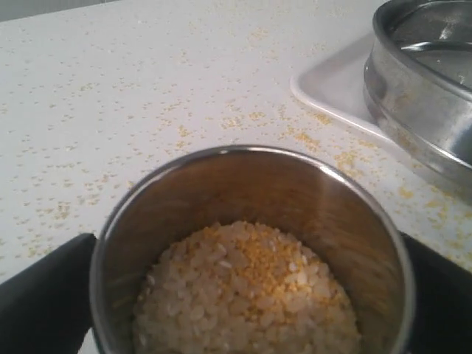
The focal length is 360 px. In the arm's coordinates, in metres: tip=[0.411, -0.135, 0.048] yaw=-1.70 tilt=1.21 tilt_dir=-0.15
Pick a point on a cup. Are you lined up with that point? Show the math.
Cup: pixel (251, 191)
Spot straight below the gripper: (239, 267)
Gap right in the image ≈ 0.003 m
Gap up in the image ≈ 0.021 m
Image right, in the arm's axes = (cos(yaw), sin(yaw)) = (cos(-1.70), sin(-1.70)) = (-0.129, -0.992)
Image up, in the arm's axes = (-sin(yaw), cos(yaw)) = (0.992, -0.129)
Move = gap right · image right + gap up · image up = 0.003 · (-0.129, -0.992) + 0.021 · (0.992, -0.129) = (0.020, -0.006) m
Goal = tip + move = (0.411, -0.135) + (0.020, -0.006) = (0.431, -0.141) m
Distance to move = √(0.020² + (-0.006)²) = 0.021 m
Lined up (within 0.02 m)? 0.021 ≥ 0.02, so no
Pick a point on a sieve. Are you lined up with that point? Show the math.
Sieve: pixel (428, 96)
Spot straight below the gripper: (239, 267)
Gap right in the image ≈ 0.090 m
Gap up in the image ≈ 0.082 m
Image right, in the arm's axes = (cos(yaw), sin(yaw)) = (cos(-1.70), sin(-1.70)) = (-0.129, -0.992)
Image up, in the arm's axes = (-sin(yaw), cos(yaw)) = (0.992, -0.129)
Move = gap right · image right + gap up · image up = 0.090 · (-0.129, -0.992) + 0.082 · (0.992, -0.129) = (0.070, -0.100) m
Goal = tip + move = (0.411, -0.135) + (0.070, -0.100) = (0.481, -0.235) m
Distance to move = √(0.070² + (-0.100)²) = 0.122 m
Lined up (within 0.02 m)? 0.122 ≥ 0.02, so no
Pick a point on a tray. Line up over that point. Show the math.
Tray: pixel (332, 82)
Spot straight below the gripper: (239, 267)
Gap right in the image ≈ 0.072 m
Gap up in the image ≈ 0.174 m
Image right, in the arm's axes = (cos(yaw), sin(yaw)) = (cos(-1.70), sin(-1.70)) = (-0.129, -0.992)
Image up, in the arm's axes = (-sin(yaw), cos(yaw)) = (0.992, -0.129)
Move = gap right · image right + gap up · image up = 0.072 · (-0.129, -0.992) + 0.174 · (0.992, -0.129) = (0.163, -0.094) m
Goal = tip + move = (0.411, -0.135) + (0.163, -0.094) = (0.574, -0.229) m
Distance to move = √(0.163² + (-0.094)²) = 0.188 m
Already lined up (within 0.02 m)? 0.188 ≥ 0.02, so no
